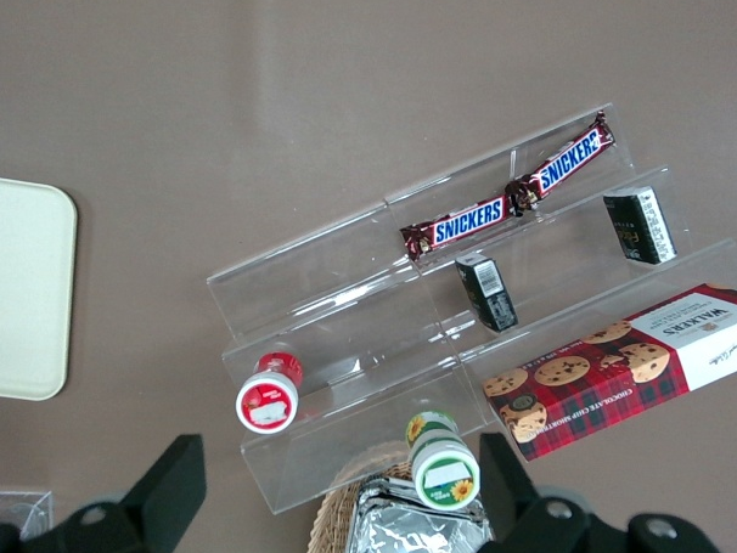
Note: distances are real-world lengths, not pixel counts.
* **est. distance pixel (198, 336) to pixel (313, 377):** 14.6 cm.
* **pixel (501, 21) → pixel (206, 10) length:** 33.2 cm.
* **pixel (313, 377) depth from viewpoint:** 59.6 cm.
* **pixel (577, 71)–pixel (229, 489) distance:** 66.1 cm.
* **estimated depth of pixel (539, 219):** 55.8 cm.
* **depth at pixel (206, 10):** 53.8 cm.
